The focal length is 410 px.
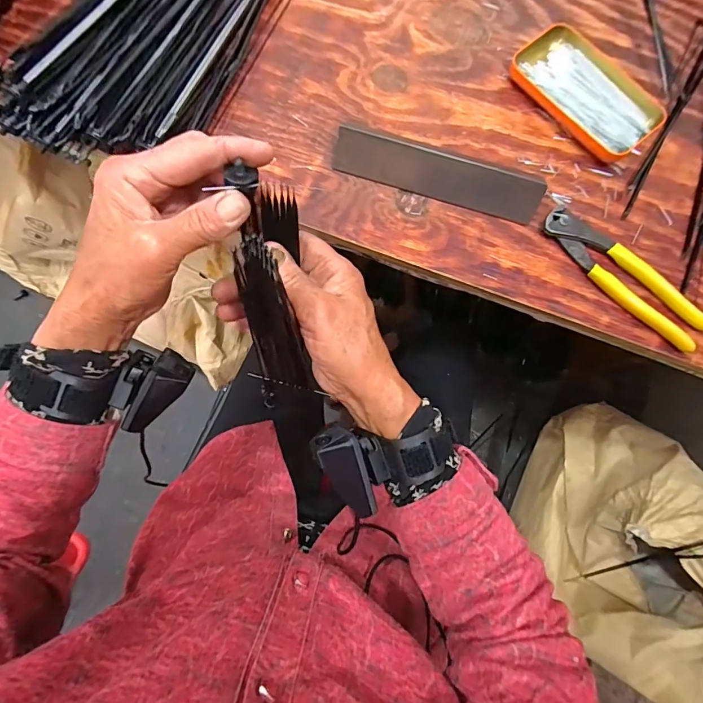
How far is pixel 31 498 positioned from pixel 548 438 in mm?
875

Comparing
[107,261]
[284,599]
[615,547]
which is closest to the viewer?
[107,261]

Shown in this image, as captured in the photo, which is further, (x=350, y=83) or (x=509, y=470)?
(x=509, y=470)

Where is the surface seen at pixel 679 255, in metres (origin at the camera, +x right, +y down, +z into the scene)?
(0.302, -0.088, 0.378)

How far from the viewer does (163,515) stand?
1.535ft

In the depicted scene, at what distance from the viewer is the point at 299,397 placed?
54.1 centimetres

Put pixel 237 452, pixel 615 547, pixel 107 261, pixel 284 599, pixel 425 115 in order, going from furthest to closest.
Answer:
pixel 615 547 → pixel 237 452 → pixel 425 115 → pixel 284 599 → pixel 107 261

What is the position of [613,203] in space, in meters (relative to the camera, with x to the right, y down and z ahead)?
(0.246, -0.139, 0.386)

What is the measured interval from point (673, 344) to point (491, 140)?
0.820 ft

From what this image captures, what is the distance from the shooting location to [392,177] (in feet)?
1.26

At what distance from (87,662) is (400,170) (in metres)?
0.42

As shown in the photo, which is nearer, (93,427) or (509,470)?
(93,427)

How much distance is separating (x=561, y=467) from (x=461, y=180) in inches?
23.77

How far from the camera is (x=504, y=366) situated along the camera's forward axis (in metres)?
1.10

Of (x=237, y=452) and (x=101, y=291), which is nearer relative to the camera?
(x=101, y=291)

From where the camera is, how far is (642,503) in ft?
1.92

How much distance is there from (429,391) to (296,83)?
16.74 inches

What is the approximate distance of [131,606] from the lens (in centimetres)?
26.3

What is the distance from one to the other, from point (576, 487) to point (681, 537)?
18.4 centimetres

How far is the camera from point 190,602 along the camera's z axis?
28.4 cm

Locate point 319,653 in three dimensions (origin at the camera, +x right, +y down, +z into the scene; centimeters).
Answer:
(-2.0, 18.6, 25.3)

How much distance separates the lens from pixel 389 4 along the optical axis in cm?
43.3

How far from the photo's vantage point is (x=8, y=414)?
0.26m
